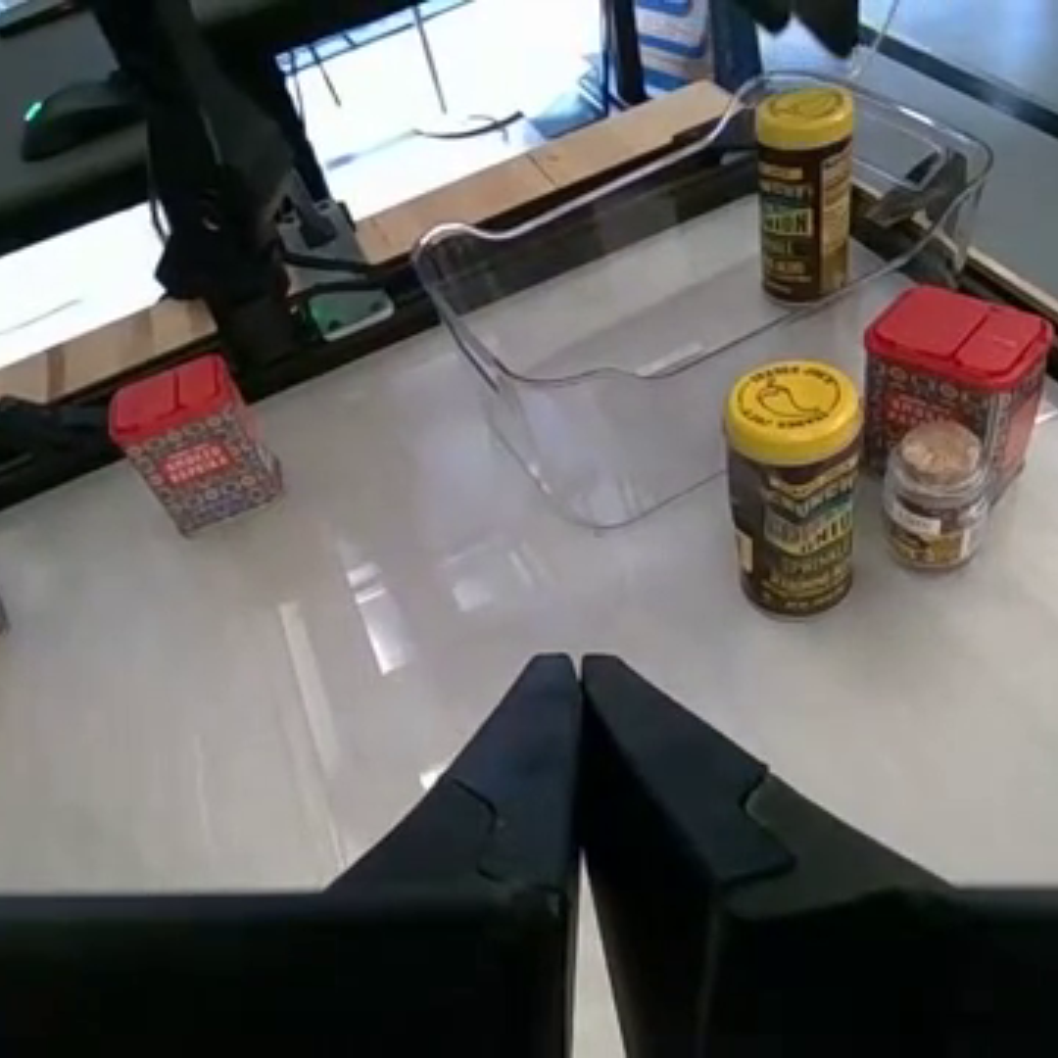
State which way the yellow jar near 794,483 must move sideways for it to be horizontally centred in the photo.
Left.
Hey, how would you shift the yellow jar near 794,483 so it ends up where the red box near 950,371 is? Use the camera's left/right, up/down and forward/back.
Right by 7.3 cm / up by 4.7 cm / forward by 2.9 cm.
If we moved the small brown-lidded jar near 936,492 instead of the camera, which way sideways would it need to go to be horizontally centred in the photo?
Left.
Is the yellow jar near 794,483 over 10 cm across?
No.
